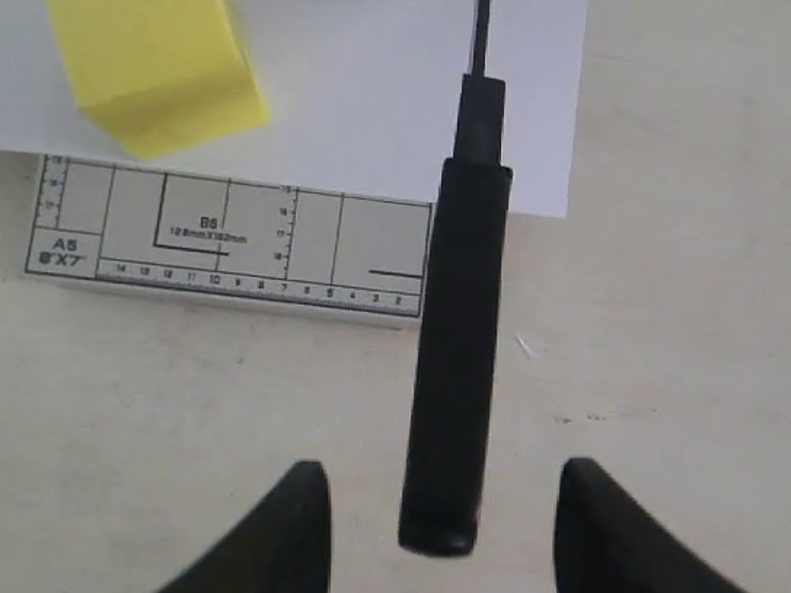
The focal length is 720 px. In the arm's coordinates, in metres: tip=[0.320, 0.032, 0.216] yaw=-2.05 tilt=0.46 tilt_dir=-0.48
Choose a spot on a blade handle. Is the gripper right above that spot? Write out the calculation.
Blade handle: at (459, 366)
Where the gripper would land: (441, 479)
Offset right in the image ≈ 0.005 m
Offset up in the image ≈ 0.026 m
Image right, in the arm's axes = (cos(yaw), sin(yaw)) = (cos(-2.05), sin(-2.05)) = (-0.461, -0.887)
Image up, in the arm's axes = (-sin(yaw), cos(yaw)) = (0.887, -0.461)
Move = offset right * image right + offset up * image up = 0.005 * (-0.461, -0.887) + 0.026 * (0.887, -0.461) = (0.021, -0.016) m
Target = tip + move = (0.320, 0.032) + (0.021, -0.016) = (0.341, 0.016) m
Length of the move = sqrt(0.021^2 + (-0.016)^2) = 0.026 m
Lined up (within 0.02 m)? 0.026 >= 0.02, so no
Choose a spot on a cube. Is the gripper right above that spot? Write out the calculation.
Cube: at (160, 64)
Where the gripper would land: (441, 479)
Offset right in the image ≈ -0.102 m
Offset up in the image ≈ 0.138 m
Image right, in the arm's axes = (cos(yaw), sin(yaw)) = (cos(-2.05), sin(-2.05)) = (-0.461, -0.887)
Image up, in the arm's axes = (-sin(yaw), cos(yaw)) = (0.887, -0.461)
Move = offset right * image right + offset up * image up = -0.102 * (-0.461, -0.887) + 0.138 * (0.887, -0.461) = (0.169, 0.027) m
Target = tip + move = (0.320, 0.032) + (0.169, 0.027) = (0.489, 0.059) m
Length of the move = sqrt(0.169^2 + 0.027^2) = 0.171 m
Lined up (within 0.02 m)? 0.171 >= 0.02, so no
